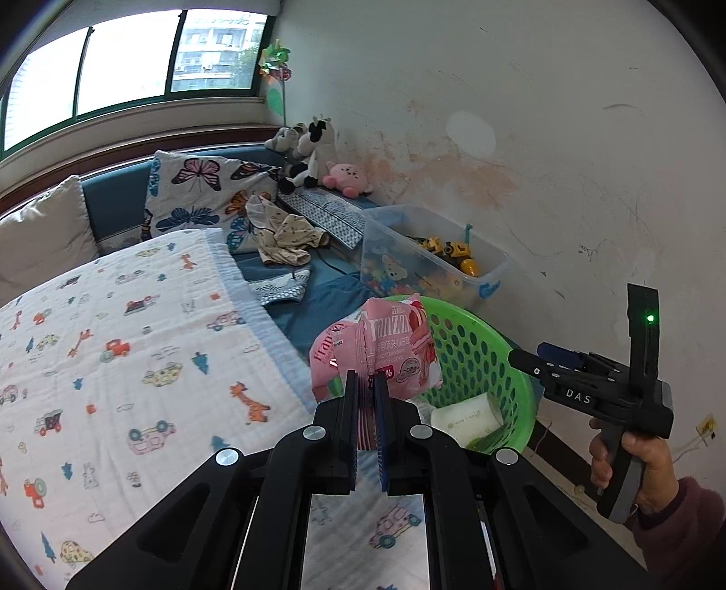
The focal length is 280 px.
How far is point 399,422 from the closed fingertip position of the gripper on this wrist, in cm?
4.8

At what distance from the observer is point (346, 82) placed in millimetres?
993

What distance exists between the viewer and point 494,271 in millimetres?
697

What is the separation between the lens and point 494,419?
0.305m

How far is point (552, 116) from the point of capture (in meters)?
0.531

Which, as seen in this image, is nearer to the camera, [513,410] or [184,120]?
[513,410]

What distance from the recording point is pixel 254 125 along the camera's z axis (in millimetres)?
1360

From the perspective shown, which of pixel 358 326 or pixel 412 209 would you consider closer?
pixel 358 326

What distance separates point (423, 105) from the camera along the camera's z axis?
82.2cm

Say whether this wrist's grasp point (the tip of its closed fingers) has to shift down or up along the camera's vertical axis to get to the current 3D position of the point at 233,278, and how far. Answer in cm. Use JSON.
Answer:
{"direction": "up", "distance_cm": 7.9}

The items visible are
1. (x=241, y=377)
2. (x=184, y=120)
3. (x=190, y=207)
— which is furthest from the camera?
(x=184, y=120)

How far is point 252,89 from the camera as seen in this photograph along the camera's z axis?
56.49 inches

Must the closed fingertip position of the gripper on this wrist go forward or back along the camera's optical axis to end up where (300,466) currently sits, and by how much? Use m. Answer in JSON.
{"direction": "back", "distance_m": 0.071}

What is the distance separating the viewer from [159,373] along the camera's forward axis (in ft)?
0.760

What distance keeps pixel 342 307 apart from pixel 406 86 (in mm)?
898

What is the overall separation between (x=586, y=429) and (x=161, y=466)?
1227 millimetres

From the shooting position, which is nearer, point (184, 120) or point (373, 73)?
point (373, 73)

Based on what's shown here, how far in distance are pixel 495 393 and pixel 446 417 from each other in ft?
0.315

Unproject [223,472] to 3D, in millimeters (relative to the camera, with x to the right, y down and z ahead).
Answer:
(-34, 40, 55)

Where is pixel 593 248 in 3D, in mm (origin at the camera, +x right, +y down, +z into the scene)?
(686, -178, 600)

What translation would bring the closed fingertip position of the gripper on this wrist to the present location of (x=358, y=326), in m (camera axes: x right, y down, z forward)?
(-0.002, -0.026, 0.007)

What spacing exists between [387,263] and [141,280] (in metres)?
0.668

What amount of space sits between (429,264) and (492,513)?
2.340ft

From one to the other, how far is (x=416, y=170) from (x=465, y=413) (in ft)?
3.042

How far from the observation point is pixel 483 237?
34.28 inches

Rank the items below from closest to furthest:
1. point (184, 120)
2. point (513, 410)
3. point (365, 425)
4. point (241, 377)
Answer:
point (365, 425)
point (241, 377)
point (513, 410)
point (184, 120)

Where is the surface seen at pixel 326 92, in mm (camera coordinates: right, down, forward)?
(-179, -1092, 1092)
